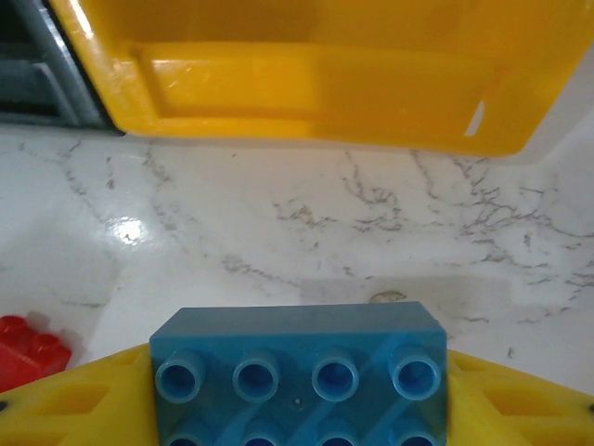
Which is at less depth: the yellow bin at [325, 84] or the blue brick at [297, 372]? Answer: blue brick
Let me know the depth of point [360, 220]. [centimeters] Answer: 13.6
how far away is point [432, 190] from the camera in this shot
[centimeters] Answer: 13.3
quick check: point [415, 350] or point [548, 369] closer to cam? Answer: point [415, 350]
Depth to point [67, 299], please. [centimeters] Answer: 14.9
